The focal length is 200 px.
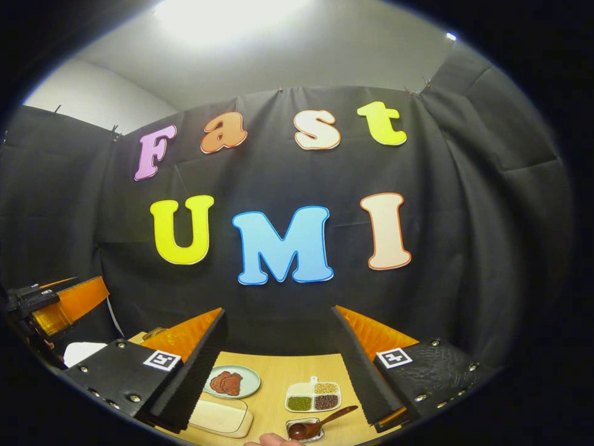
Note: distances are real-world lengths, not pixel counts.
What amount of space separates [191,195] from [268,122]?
48.5 centimetres

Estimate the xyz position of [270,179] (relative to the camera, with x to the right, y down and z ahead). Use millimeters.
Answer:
(-98, -183, 723)

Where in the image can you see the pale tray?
(219, 417)

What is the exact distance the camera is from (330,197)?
70.3cm

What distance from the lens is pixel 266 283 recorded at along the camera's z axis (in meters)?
0.69

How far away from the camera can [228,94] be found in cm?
159.7

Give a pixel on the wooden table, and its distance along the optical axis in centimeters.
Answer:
(275,371), 50.4 centimeters

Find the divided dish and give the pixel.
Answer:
[313,396]

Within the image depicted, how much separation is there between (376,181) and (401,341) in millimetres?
707

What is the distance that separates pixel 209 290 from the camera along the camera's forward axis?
0.69 m

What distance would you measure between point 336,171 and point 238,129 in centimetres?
47.0

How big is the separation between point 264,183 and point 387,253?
1.771ft

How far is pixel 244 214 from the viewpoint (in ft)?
2.35

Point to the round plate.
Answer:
[232, 381]

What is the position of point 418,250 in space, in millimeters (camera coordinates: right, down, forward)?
(469, 115, 652)

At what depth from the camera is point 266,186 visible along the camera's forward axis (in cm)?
72.1

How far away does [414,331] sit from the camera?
0.60 metres

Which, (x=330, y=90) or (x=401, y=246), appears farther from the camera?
(x=330, y=90)

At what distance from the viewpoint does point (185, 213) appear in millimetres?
712

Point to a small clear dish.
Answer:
(305, 429)
